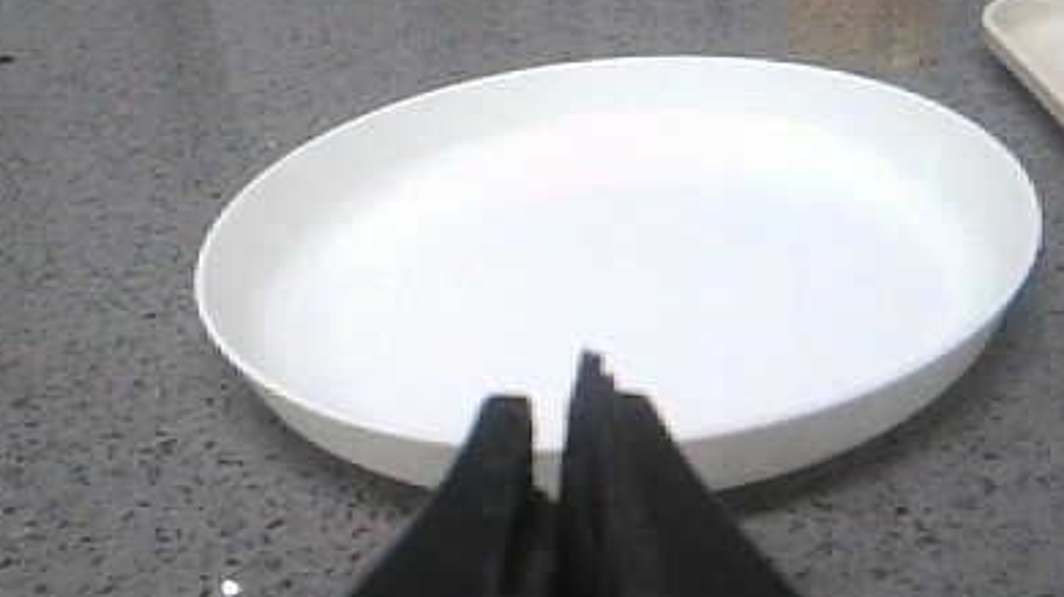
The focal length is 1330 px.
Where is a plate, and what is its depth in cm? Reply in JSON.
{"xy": [784, 246], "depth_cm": 31.7}
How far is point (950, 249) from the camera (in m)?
0.30
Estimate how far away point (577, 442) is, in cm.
11.5
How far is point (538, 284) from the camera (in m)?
0.31
